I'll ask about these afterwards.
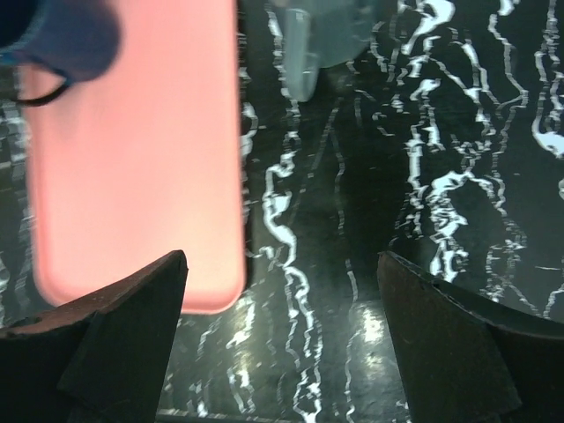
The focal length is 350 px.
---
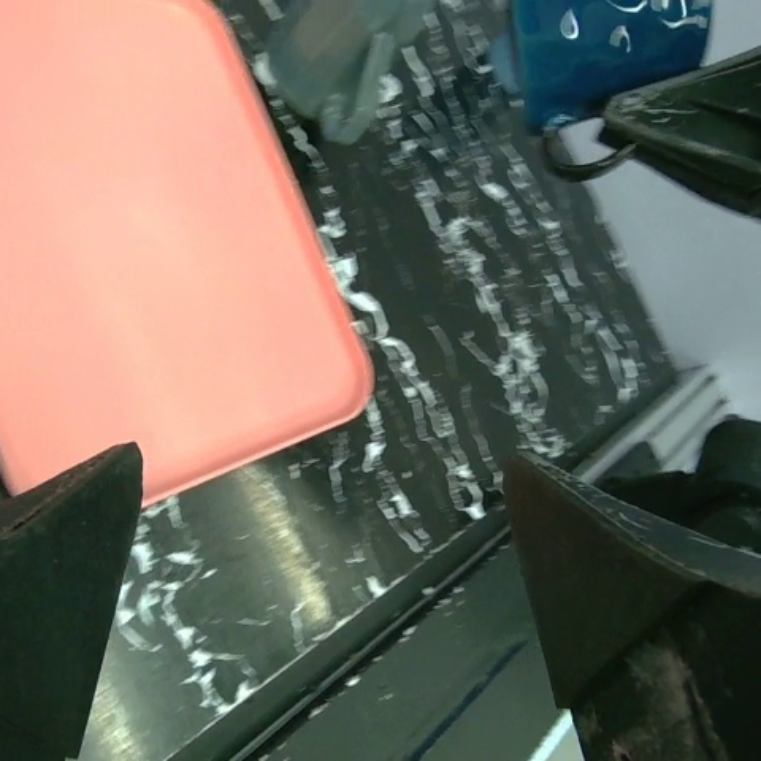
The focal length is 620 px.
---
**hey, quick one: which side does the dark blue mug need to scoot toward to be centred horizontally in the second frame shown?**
left

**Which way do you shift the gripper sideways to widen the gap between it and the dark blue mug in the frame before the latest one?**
right

